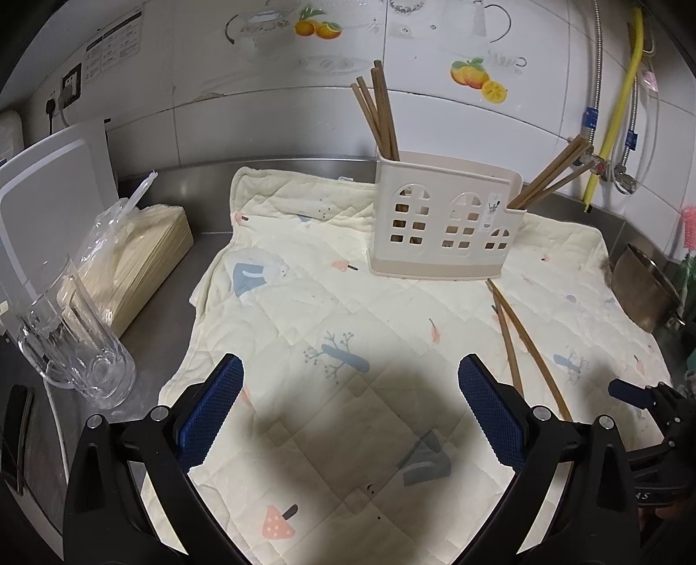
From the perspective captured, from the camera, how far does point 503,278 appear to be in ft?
1.123

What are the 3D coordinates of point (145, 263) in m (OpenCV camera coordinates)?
(-0.259, -0.022, 0.267)

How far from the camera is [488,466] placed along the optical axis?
15.0cm

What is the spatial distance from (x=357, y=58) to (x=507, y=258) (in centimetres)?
38.3

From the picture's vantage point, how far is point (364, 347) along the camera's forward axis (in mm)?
245

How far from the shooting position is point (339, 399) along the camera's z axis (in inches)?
7.93

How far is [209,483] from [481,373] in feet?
0.625

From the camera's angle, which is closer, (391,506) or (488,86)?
(391,506)

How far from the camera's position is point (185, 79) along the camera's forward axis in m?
0.268

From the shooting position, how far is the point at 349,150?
36.9 cm

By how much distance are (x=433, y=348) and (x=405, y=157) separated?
21.7 centimetres

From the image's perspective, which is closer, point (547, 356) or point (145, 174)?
point (547, 356)

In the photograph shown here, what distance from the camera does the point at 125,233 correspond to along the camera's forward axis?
10.63 inches

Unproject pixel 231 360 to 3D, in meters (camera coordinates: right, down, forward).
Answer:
(-0.050, 0.033, 0.101)

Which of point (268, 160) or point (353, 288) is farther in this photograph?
point (268, 160)

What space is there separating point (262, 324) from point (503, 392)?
228mm

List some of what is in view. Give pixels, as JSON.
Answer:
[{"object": "clear glass mug", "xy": [73, 343]}]

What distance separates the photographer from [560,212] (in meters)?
0.388
